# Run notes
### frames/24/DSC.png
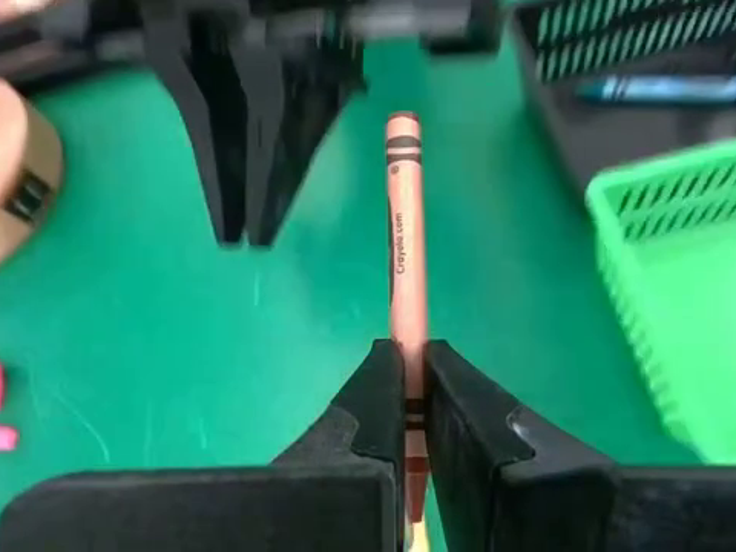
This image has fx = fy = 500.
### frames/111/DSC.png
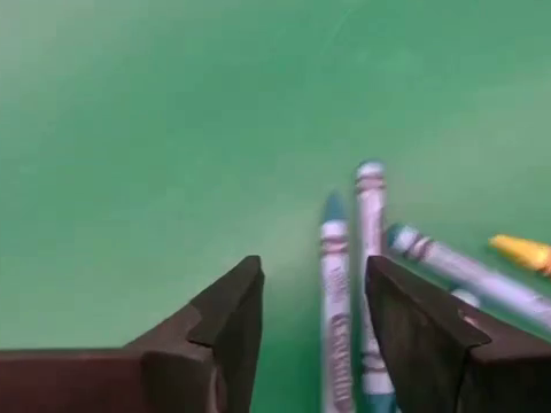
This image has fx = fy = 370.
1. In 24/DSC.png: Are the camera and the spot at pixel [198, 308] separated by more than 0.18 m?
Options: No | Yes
Yes
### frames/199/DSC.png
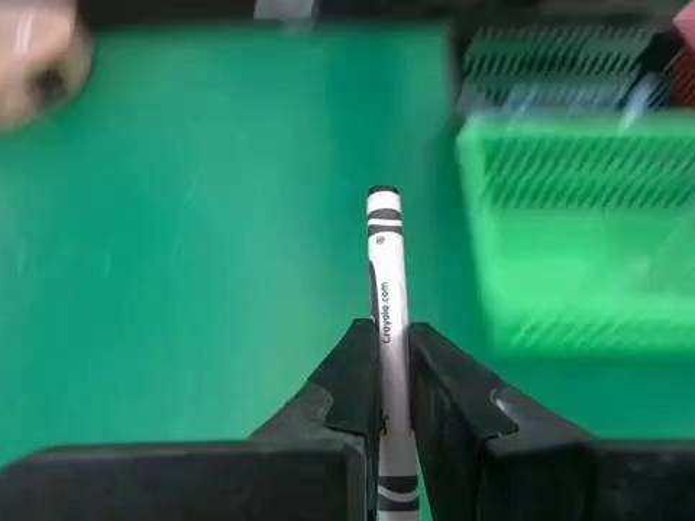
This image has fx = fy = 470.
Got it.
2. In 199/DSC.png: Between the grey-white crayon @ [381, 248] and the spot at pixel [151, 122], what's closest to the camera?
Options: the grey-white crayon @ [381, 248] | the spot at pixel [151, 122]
the grey-white crayon @ [381, 248]
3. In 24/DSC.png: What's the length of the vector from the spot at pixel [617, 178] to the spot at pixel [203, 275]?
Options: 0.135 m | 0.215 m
0.215 m
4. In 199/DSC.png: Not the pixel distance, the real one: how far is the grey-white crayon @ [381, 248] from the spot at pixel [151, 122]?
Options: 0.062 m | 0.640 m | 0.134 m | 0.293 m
0.293 m
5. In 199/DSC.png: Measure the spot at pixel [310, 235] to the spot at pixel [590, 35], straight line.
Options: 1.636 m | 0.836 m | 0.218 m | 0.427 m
0.218 m
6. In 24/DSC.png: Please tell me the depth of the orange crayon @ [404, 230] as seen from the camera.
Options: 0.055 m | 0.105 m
0.105 m
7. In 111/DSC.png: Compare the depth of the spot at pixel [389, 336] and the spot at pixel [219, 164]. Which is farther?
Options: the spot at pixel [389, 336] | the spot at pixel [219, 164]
the spot at pixel [219, 164]
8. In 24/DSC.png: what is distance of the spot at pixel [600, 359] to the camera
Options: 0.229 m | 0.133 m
0.229 m
